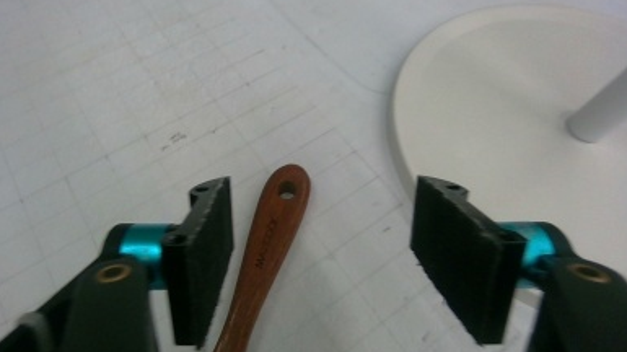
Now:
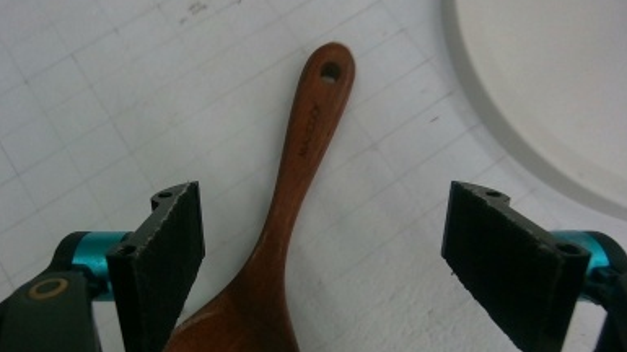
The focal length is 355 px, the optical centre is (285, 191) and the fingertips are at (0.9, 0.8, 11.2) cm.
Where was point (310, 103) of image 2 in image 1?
[267, 217]
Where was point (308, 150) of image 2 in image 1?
[264, 261]
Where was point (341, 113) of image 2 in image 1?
[297, 225]
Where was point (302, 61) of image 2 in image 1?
[264, 180]
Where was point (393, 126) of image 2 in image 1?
[348, 236]
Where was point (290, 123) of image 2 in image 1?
[249, 236]
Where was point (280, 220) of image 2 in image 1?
[236, 330]
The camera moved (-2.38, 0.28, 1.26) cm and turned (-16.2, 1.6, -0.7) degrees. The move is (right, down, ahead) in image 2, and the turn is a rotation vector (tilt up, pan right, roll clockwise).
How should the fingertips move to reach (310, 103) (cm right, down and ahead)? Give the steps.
Match in image 1: (267, 217)
Lens distortion: small
Without the rotation = (267, 217) rotated by (16.2, -1.6, 0.7) degrees = (257, 115)
Parallax in x = 257 - 310 = -53 px
Pixels from centre = 257 - 285 = -28 px
Depth = (focal length * move right - pixels from centre * move ahead) / parallax = (355 * (-2.38) - (-28) * 1.26) / (-53) = (-844.9 - (-35.28)) / (-53) = -809.62 / (-53) = 15.3 cm
Right of the camera = (x - centre x) * depth / focal length = (310 - 285) * 15.3 / 355 = 1.1 cm
Down from the camera = (y - centre y) * depth / focal length = (103 - 191) * 15.3 / 355 = -3.8 cm
From the fingertips = (right, down, depth) - fingertips = (1.1, -3.8, 15.3) - (0.9, 0.8, 11.2) = (0.2, -4.6, 4.1) cm
Would the fingertips close on that exact spot? no
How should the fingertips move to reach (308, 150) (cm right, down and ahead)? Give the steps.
Match in image 1: (264, 261)
Lens distortion: small
Without the rotation = (264, 261) rotated by (16.2, -1.6, 0.7) degrees = (254, 159)
Parallax in x = 254 - 308 = -54 px
Pixels from centre = 254 - 285 = -31 px
Depth = (focal length * move right - pixels from centre * move ahead) / parallax = (355 * (-2.38) - (-31) * 1.26) / (-54) = (-844.9 - (-39.06)) / (-54) = -805.84 / (-54) = 14.9 cm
Right of the camera = (x - centre x) * depth / focal length = (308 - 285) * 14.9 / 355 = 1.0 cm
Down from the camera = (y - centre y) * depth / focal length = (150 - 191) * 14.9 / 355 = -1.7 cm
From the fingertips = (right, down, depth) - fingertips = (1.0, -1.7, 14.9) - (0.9, 0.8, 11.2) = (0.1, -2.5, 3.7) cm
Would the fingertips close on that exact spot? no
